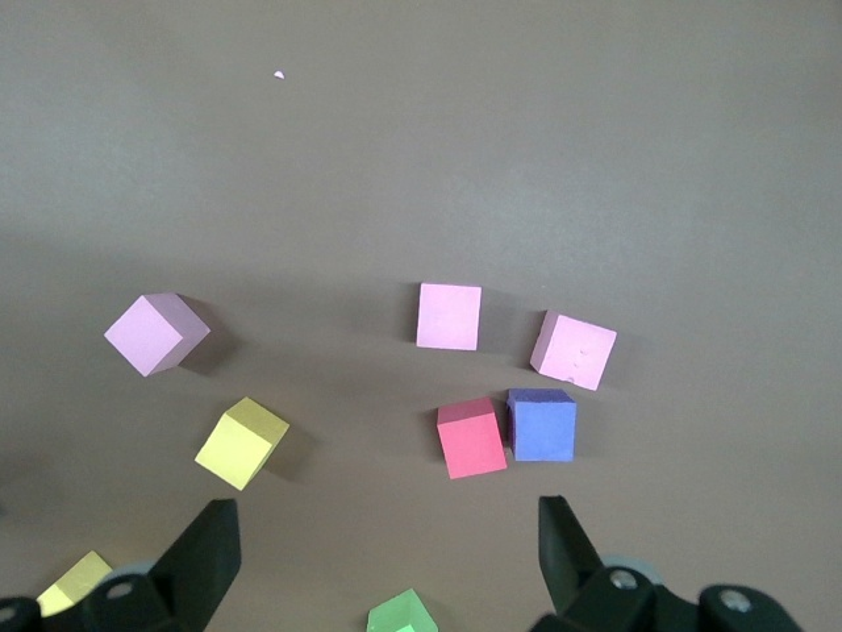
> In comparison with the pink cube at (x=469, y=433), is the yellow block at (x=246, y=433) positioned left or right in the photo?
left
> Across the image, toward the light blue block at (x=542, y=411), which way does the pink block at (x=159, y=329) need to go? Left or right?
right
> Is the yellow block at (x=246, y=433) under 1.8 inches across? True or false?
False
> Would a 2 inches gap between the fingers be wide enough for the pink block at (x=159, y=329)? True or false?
False
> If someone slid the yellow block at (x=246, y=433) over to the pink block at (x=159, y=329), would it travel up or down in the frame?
up
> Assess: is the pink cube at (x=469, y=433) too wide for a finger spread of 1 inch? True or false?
True
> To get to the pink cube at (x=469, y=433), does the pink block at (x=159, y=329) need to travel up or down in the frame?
down
